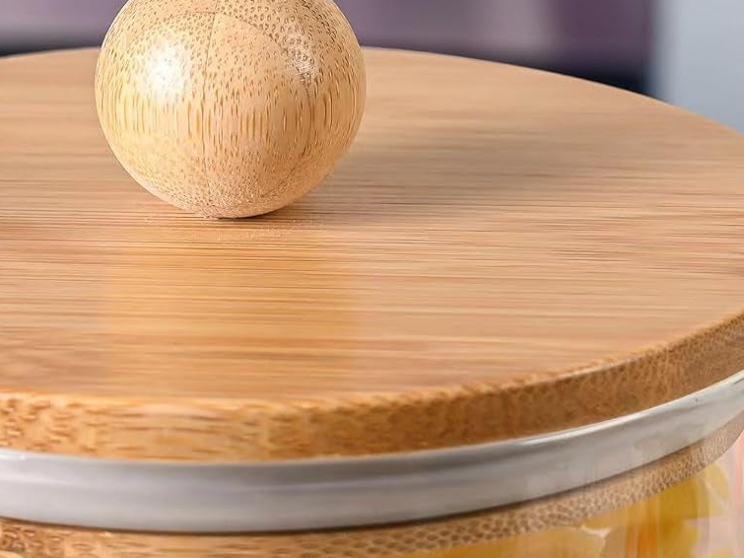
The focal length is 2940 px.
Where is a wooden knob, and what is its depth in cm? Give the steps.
Location: (230, 85)
Edges: (97, 97), (363, 76)
Size in the image = √((363 - 97)² + (97 - 76)²) = 267 px
Real size ≈ 2.4 cm
Depth = focal length · real size / size in the image = 2940 · 2.4 / 267 = 26.4 cm
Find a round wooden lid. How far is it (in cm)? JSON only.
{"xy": [228, 315], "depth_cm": 24.9}
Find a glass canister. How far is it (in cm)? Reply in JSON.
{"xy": [230, 502], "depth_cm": 23.3}
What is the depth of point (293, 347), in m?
0.241
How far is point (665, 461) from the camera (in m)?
0.250
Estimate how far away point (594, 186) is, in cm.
28.4
